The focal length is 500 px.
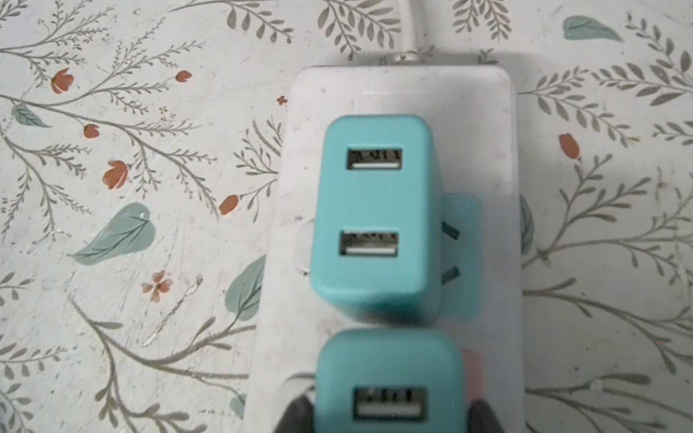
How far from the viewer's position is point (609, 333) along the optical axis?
0.161m

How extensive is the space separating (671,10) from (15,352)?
0.921 feet

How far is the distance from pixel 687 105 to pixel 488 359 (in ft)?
0.388

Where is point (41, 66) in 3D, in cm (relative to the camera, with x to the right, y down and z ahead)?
(-13.9, -6.6, 23.6)

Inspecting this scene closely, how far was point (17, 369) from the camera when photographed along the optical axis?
204mm

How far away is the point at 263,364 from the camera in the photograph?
0.154 meters

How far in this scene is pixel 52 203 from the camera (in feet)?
0.715

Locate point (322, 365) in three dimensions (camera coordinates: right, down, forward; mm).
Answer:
(-4, 23, 91)

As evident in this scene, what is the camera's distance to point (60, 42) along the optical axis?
238 millimetres

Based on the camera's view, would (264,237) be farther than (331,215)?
Yes

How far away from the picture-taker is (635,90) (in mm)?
175

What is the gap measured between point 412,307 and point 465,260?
0.043m

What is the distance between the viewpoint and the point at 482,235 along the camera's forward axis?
5.77 inches

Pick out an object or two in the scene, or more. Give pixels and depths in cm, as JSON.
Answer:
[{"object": "teal plug", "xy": [389, 365], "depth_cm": 8.8}, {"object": "white strip", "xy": [491, 127], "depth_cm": 15.3}]

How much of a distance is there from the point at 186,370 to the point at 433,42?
149mm

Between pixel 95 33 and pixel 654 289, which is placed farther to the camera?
pixel 95 33

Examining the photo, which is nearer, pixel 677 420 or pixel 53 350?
pixel 677 420

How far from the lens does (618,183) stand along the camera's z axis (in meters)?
0.169
